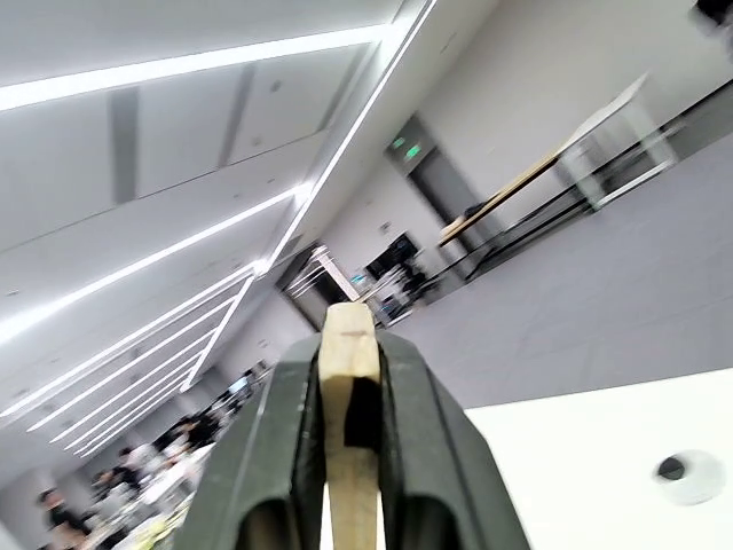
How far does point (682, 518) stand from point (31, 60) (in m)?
2.425

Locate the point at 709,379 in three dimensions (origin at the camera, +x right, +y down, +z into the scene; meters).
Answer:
(0.361, 0.081, 0.357)

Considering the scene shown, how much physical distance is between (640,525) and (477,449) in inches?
14.45

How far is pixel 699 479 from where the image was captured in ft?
0.961

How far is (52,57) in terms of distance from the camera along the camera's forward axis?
59.83 inches

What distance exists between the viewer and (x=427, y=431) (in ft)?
0.201

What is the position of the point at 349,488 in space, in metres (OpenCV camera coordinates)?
(-0.003, 0.044, 0.083)

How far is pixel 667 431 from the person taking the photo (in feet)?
1.145

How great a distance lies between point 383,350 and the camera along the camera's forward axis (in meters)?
0.079

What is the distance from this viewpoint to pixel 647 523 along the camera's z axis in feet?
0.973

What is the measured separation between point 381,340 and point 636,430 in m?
0.433

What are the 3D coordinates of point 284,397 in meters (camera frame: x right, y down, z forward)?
(-0.015, 0.018, 0.066)

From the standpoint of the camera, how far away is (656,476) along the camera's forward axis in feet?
1.056

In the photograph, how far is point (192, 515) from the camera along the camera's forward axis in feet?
0.173

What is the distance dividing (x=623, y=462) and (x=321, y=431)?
41.8cm

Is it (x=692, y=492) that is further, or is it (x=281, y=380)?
(x=692, y=492)

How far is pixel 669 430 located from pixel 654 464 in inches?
1.67

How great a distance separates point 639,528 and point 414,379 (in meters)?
0.370

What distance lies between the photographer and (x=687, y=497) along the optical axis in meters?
0.288

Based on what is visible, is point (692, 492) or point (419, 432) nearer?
point (419, 432)
